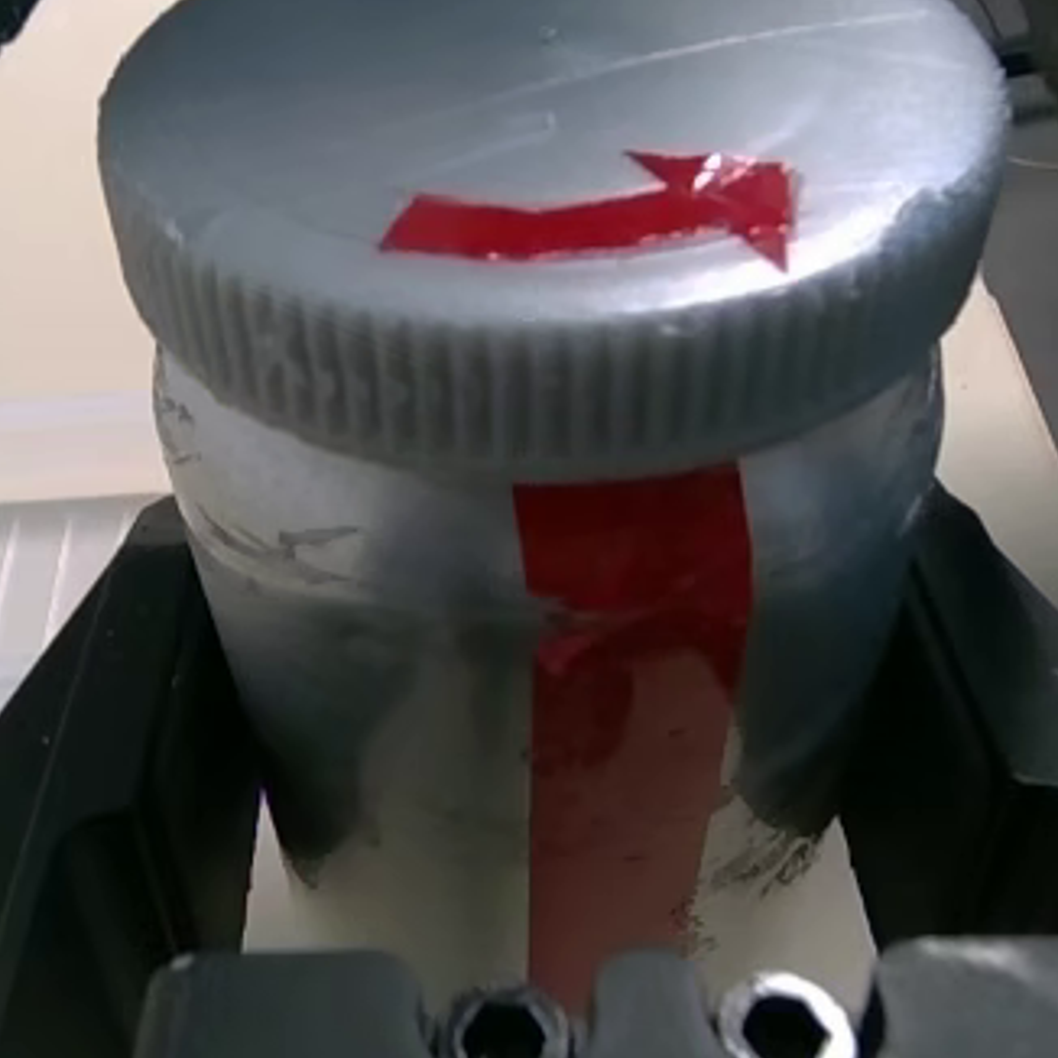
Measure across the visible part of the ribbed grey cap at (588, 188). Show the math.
Physical span ≈ 5.3 cm
Edges: (108, 188), (994, 188)
Span in pixels = 994 - 108 = 886 px
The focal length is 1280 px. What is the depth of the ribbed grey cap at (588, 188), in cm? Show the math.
Distance from the camera = focal length × physical span / span in pixels = 1280 × 5.3 / 886 = 7.7 cm
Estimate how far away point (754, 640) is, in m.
0.08
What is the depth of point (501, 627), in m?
0.08
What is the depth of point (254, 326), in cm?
7.1
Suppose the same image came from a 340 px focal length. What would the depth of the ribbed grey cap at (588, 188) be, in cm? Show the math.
Distance from the camera = focal length × physical span / span in pixels = 340 × 5.3 / 886 = 2.0 cm
